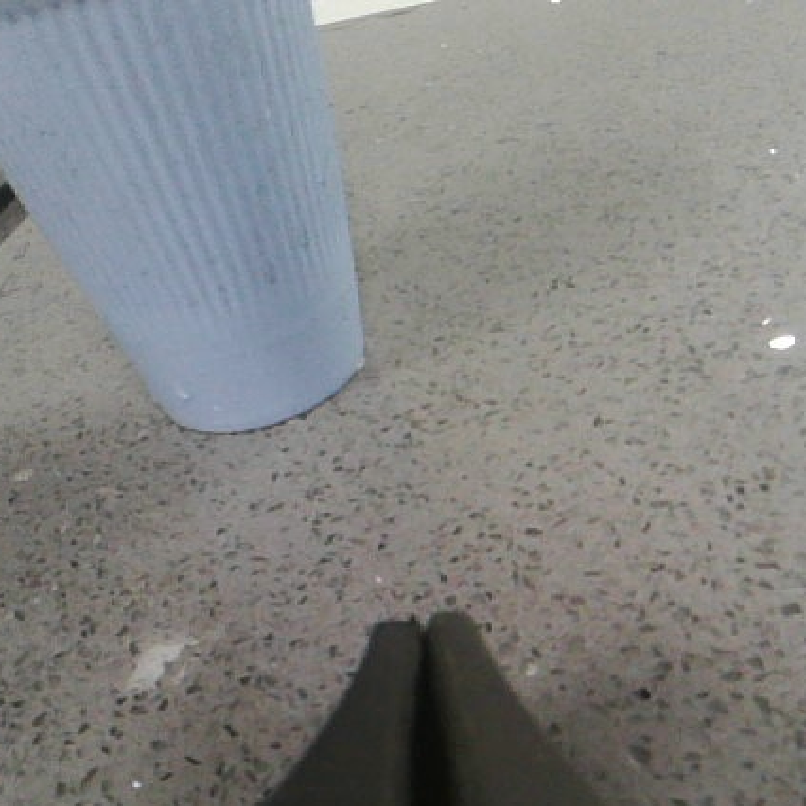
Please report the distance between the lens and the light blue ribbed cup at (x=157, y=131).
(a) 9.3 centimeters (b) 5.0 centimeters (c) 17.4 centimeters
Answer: c
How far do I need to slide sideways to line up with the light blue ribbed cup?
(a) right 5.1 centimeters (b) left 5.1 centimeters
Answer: b
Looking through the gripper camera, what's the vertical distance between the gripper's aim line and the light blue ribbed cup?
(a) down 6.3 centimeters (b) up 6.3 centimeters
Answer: b
